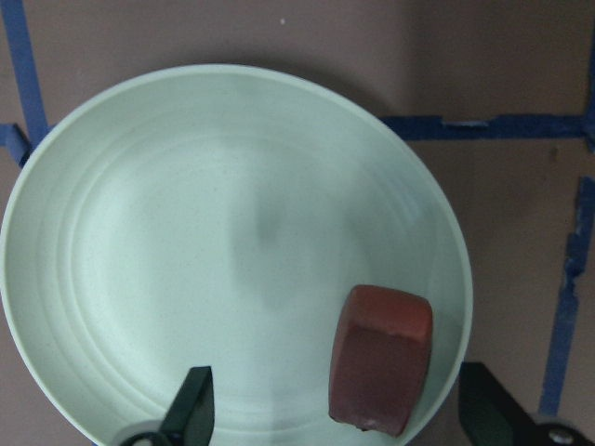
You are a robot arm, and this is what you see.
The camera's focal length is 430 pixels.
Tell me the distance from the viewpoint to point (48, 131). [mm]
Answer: The depth is 192 millimetres.
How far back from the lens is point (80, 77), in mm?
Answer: About 185 millimetres.
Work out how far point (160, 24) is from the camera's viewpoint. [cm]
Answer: Close to 17.7 centimetres.
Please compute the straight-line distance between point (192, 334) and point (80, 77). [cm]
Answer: ~12.8 centimetres
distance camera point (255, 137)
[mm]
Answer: 182 millimetres.
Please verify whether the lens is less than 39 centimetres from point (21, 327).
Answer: Yep.
